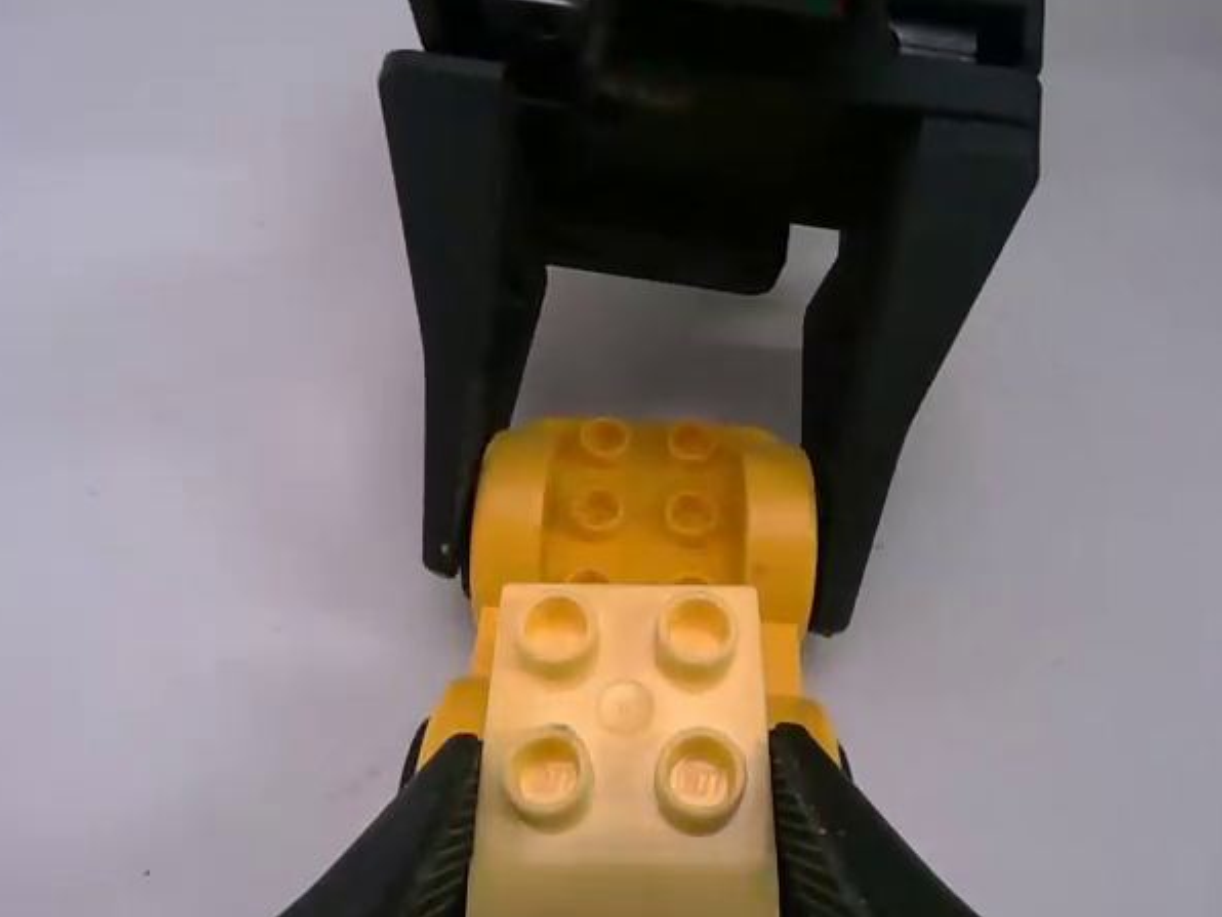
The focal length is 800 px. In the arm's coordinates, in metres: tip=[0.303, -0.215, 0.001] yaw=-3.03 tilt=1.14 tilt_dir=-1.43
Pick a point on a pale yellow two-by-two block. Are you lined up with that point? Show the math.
Pale yellow two-by-two block: at (624, 909)
Going straight down, the gripper lands at: (630, 774)
Offset right in the image ≈ 0.000 m
Offset up in the image ≈ -0.015 m
Image right, in the arm's axes = (cos(yaw), sin(yaw)) = (cos(-3.03), sin(-3.03)) = (-0.994, -0.111)
Image up, in the arm's axes = (-sin(yaw), cos(yaw)) = (0.111, -0.994)
Move = offset right × image right + offset up × image up = 0.000 × (-0.994, -0.111) + (-0.015) × (0.111, -0.994) = (-0.002, 0.015) m
Target = tip + move = (0.303, -0.215) + (-0.002, 0.015) = (0.301, -0.200) m
Length of the move = √((-0.002)² + 0.015²) = 0.015 m
Lined up (within 0.02 m)? 0.015 < 0.02, so yes
